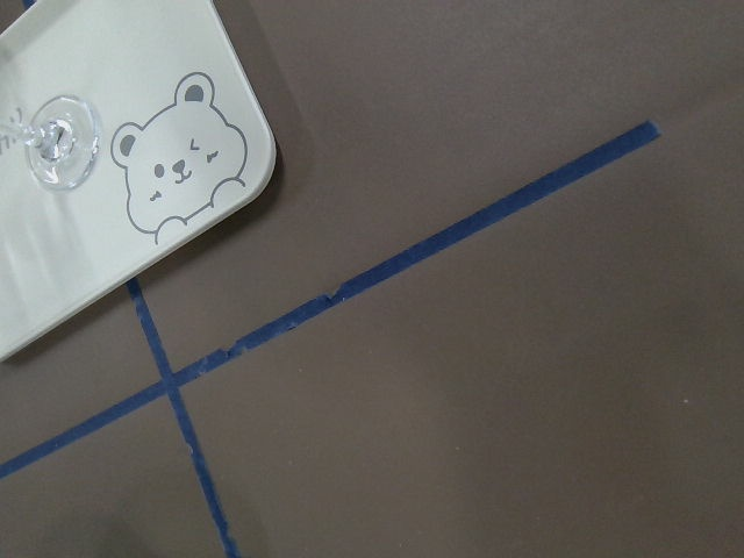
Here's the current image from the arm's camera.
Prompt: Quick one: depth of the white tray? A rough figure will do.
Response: 358 millimeters.

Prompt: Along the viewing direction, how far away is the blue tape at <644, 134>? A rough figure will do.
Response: 266 millimeters.

